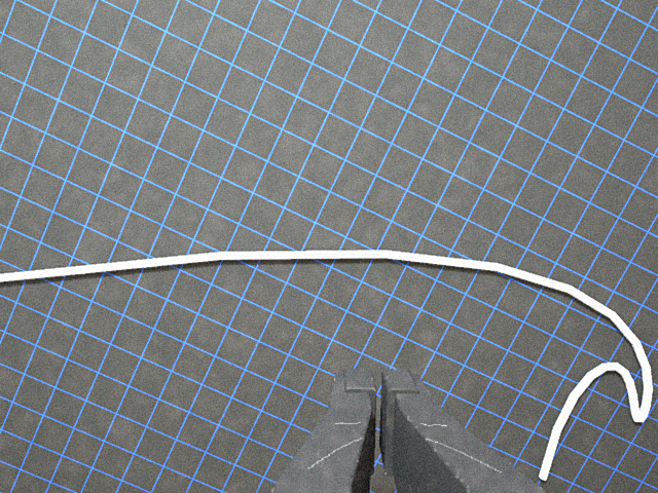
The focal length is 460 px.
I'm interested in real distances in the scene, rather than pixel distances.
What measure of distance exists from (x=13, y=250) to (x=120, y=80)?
8.4 centimetres

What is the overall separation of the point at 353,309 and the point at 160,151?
0.341ft

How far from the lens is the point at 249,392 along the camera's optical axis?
20.1 centimetres

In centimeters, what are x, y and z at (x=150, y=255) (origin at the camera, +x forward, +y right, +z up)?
(19.2, -7.5, -0.4)

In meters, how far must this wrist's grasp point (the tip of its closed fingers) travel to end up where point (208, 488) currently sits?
0.11

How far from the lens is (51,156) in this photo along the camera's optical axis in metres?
0.19

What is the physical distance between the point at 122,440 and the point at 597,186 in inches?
9.18

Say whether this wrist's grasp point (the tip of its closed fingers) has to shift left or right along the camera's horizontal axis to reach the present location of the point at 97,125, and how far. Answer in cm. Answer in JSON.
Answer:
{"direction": "left", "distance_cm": 10.8}

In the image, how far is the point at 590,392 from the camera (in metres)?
0.20

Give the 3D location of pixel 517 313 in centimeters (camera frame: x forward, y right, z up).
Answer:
(19.7, 8.2, -2.9)

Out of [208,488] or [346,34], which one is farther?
[208,488]

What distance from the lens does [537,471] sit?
20.7 centimetres

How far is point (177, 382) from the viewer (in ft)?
0.66

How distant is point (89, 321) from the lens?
0.20 meters

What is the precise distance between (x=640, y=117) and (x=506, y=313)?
0.319 feet

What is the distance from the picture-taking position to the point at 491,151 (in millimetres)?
188

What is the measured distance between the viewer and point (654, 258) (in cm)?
19.5

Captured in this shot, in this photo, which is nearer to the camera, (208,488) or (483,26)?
(483,26)

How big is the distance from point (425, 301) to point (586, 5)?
0.14 m

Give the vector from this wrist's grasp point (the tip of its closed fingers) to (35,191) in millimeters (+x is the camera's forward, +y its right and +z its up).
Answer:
(50, -135, 72)

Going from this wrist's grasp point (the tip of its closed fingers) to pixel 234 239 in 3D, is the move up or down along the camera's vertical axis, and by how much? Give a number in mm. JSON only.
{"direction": "up", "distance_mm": 52}

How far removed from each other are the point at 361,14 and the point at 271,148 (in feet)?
0.21

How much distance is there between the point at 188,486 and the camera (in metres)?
0.21

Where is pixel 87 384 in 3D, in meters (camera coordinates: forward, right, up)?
(0.200, -0.106, -0.061)
